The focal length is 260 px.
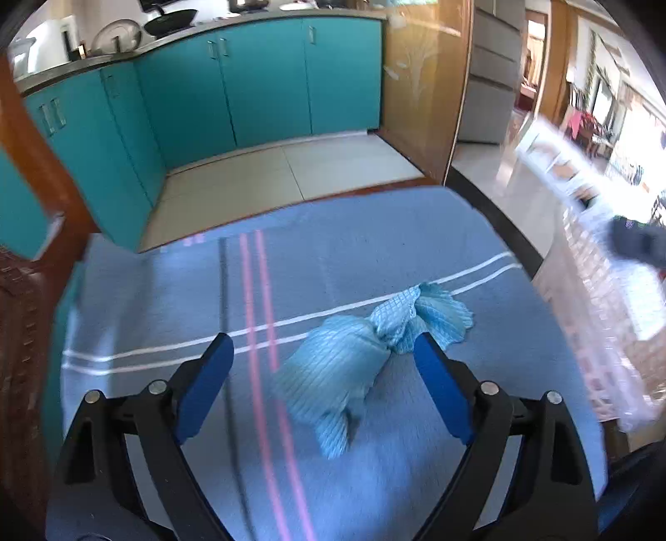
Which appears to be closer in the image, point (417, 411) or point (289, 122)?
point (417, 411)

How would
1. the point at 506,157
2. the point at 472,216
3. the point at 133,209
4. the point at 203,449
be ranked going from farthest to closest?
1. the point at 506,157
2. the point at 133,209
3. the point at 472,216
4. the point at 203,449

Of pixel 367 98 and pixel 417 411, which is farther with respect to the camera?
pixel 367 98

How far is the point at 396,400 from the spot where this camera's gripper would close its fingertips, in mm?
64

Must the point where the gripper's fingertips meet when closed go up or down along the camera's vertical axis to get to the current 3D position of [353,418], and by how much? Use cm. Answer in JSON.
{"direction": "down", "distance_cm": 5.3}

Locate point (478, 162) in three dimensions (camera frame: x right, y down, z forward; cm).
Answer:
(94.1, -63.7, 124.5)

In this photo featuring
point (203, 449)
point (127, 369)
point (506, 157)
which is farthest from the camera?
point (506, 157)

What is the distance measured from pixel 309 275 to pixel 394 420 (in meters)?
0.12

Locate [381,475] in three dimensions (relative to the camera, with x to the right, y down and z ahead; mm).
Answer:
(33, 118, 106)

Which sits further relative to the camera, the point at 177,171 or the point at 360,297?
the point at 177,171

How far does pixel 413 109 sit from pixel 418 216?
3.731ft

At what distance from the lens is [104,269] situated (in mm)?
175

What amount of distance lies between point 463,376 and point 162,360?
19.3cm

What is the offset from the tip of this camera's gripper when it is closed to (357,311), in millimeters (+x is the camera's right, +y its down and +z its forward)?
(24, -5, 46)

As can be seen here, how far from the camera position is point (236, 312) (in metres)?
0.18

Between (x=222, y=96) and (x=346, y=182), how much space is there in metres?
0.78

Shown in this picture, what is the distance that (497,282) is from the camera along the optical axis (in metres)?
0.18

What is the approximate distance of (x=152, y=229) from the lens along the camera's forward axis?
0.92m

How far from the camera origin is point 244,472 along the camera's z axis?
11.0 centimetres

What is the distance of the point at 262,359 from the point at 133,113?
4.109 feet

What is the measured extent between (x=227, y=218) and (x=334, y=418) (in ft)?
3.08

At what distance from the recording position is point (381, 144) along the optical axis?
4.375ft

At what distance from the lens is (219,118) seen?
3.536 ft

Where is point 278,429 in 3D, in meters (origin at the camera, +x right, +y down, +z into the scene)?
(-0.026, 0.096, 0.129)

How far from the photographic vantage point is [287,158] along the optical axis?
1.22 meters

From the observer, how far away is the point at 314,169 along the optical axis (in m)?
1.14

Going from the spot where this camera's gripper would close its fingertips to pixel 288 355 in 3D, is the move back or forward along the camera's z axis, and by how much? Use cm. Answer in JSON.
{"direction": "forward", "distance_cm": 2.9}
